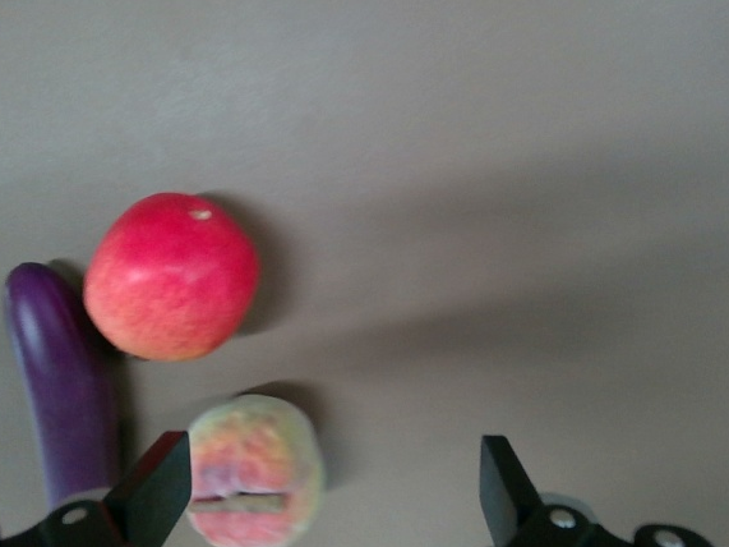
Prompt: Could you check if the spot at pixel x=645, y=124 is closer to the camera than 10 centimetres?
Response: no

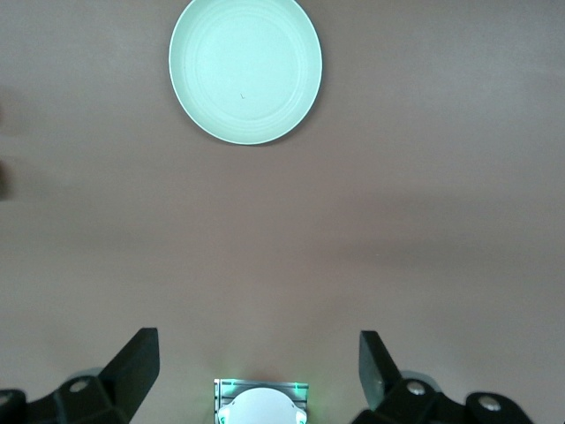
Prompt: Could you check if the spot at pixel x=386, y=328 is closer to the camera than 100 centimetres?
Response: yes

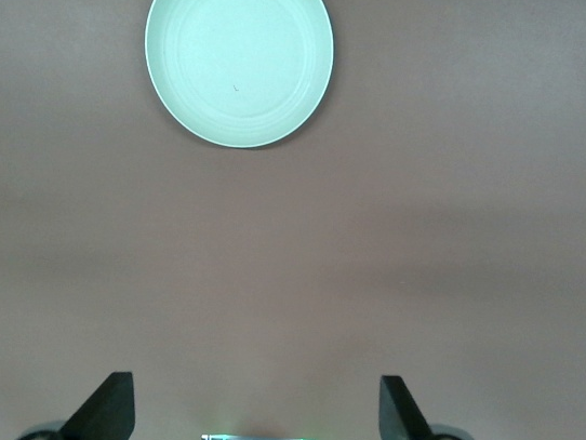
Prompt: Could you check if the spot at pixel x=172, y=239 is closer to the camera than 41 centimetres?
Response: no

